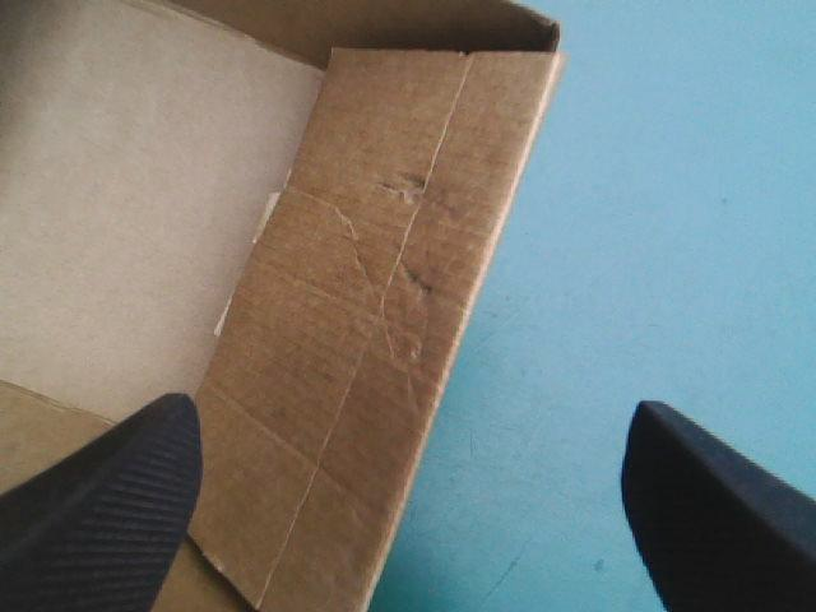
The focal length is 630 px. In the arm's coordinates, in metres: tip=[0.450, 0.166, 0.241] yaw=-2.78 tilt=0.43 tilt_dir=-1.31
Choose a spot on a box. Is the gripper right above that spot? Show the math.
Box: pixel (256, 191)
Going straight down, the gripper lands at: (403, 408)
Offset right in the image ~ -0.059 m
Offset up in the image ~ 0.076 m
Image right, in the arm's axes = (cos(yaw), sin(yaw)) = (cos(-2.78), sin(-2.78)) = (-0.935, -0.354)
Image up, in the arm's axes = (-sin(yaw), cos(yaw)) = (0.354, -0.935)
Move = offset right * image right + offset up * image up = -0.059 * (-0.935, -0.354) + 0.076 * (0.354, -0.935) = (0.082, -0.050) m
Target = tip + move = (0.450, 0.166) + (0.082, -0.050) = (0.532, 0.116) m
Distance to move = sqrt(0.082**2 + (-0.050)**2) = 0.096 m
Lined up (within 0.02 m)? 0.096 >= 0.02, so no
